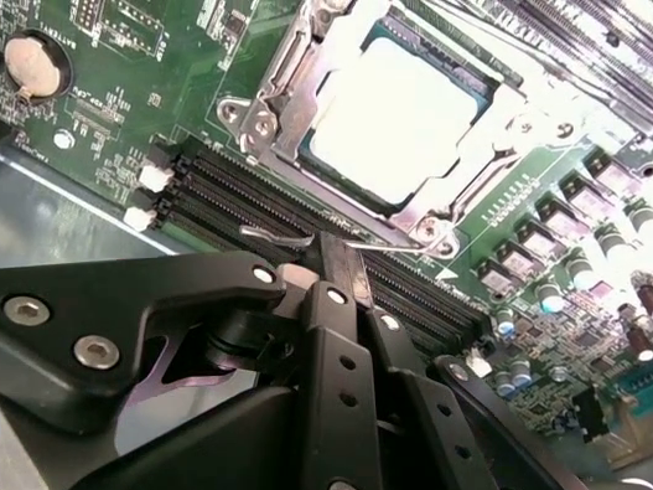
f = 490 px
Input: Work out how far the socket is from the camera's viewpoint. Measure in m. Use a full sentence.
Output: From the viewpoint of this photo, the socket is 0.158 m away.
Input: Find the true width of the cpu. Measure in m. Tell me briefly.
Output: The width of the cpu is 0.042 m.
Input: Depth to the cpu, please. Measure in m. Use a full sentence.
Output: The z-distance from the camera to the cpu is 0.155 m.
Input: What is the Euclidean distance between the socket at (270, 88) and the cpu at (394, 117)? Measure in m. Use a full sentence.
Output: Taking depth into account, the socket and the cpu are 0.041 m apart.
Input: How far is the motherboard from where the picture was taken? Measure in m. Use a full sentence.
Output: The camera sees the motherboard at a depth of 0.168 m.
